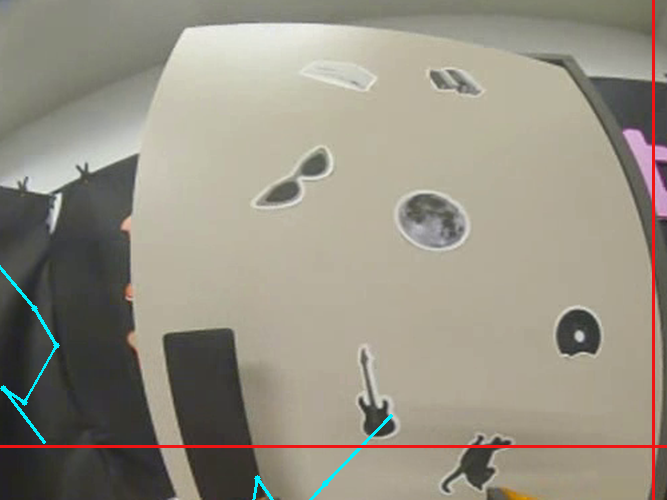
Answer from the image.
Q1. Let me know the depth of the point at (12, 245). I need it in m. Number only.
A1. 1.09

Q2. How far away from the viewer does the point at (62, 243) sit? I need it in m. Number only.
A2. 1.21

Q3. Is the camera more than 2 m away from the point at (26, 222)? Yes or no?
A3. No.

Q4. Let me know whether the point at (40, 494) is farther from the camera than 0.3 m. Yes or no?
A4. Yes.

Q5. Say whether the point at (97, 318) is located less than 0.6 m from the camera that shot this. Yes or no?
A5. No.

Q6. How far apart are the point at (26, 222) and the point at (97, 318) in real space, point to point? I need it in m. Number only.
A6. 0.49

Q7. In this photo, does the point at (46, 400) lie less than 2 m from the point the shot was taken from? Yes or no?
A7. Yes.

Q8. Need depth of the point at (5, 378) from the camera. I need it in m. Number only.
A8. 0.90

